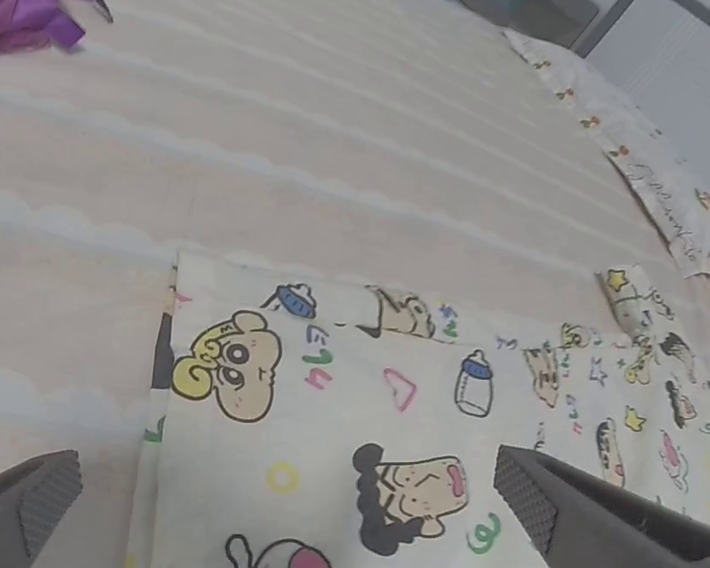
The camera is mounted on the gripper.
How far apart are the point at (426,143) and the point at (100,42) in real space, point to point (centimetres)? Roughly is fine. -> 28
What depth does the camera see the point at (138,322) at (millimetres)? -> 159
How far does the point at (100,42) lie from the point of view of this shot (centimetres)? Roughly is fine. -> 24
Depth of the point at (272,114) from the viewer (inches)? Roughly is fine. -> 11
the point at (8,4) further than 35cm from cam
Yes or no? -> No
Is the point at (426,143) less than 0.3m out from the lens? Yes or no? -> No
